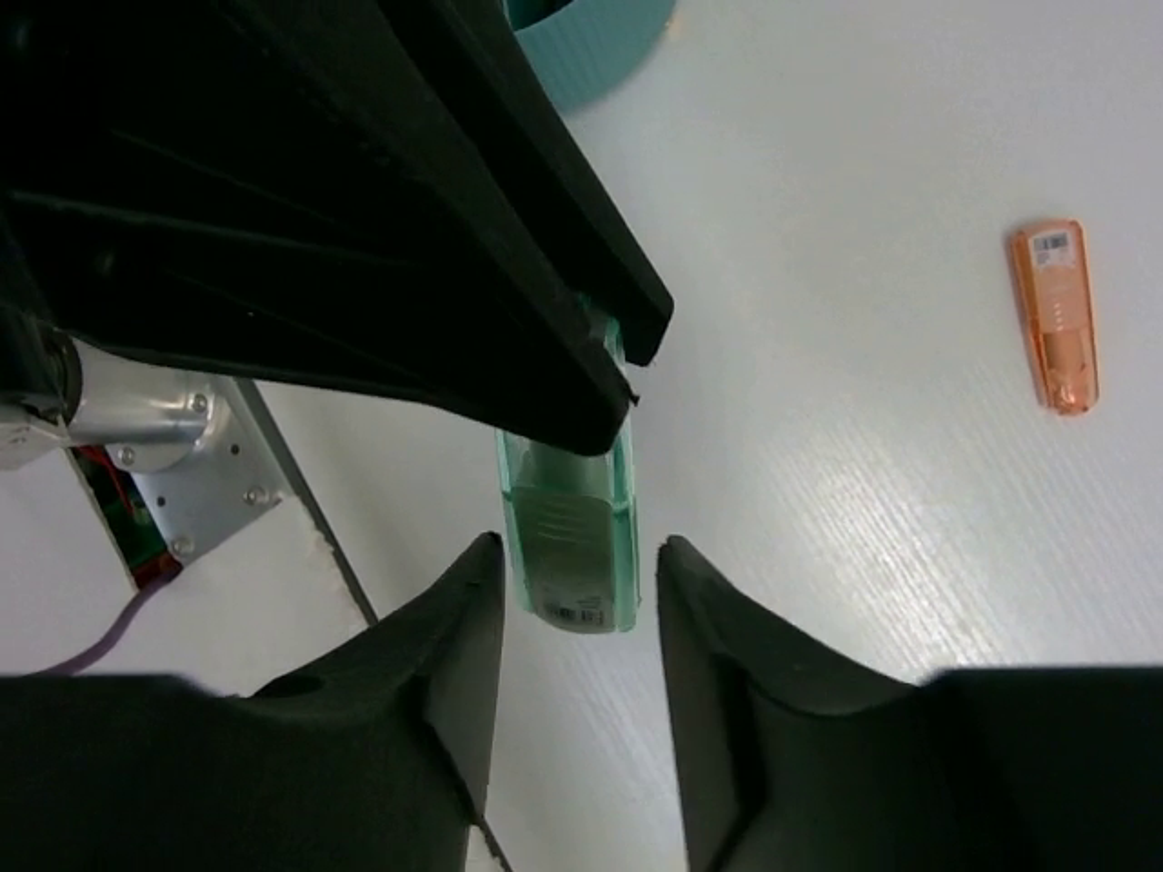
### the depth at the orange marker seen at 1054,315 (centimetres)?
Its depth is about 30.6 centimetres.

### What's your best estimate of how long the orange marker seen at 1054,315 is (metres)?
Somewhere around 0.085 metres.

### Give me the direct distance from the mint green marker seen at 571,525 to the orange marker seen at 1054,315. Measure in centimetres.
Approximately 27.5 centimetres.

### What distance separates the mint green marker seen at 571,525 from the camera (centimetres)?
13.6 centimetres from the camera.

